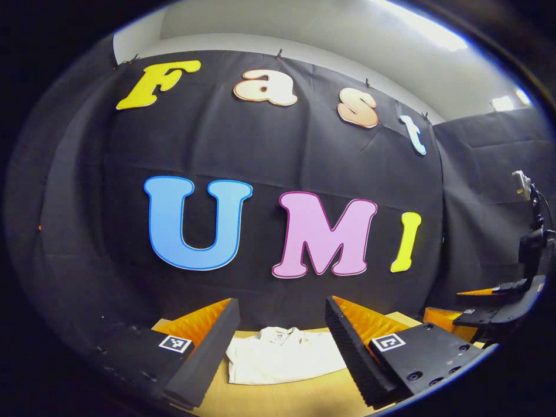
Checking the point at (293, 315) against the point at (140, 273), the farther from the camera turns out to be the point at (293, 315).
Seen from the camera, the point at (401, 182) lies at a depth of 67.3 cm.
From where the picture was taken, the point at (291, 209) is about 56.0 cm away.
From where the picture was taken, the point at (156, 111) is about 47.0 cm away.
